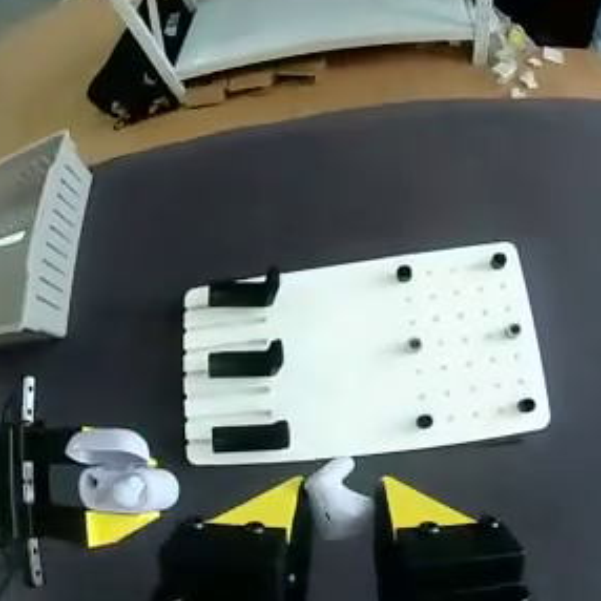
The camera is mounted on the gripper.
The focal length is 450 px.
Question: left or right: which way should the board located at (425, 360) move to be centred horizontally in the shot?
[A] left
[B] right
Answer: [A] left

Question: Would the gripper, opening to 5 inches, be too small for the board located at (425, 360)?
[A] No
[B] Yes
Answer: [B] Yes

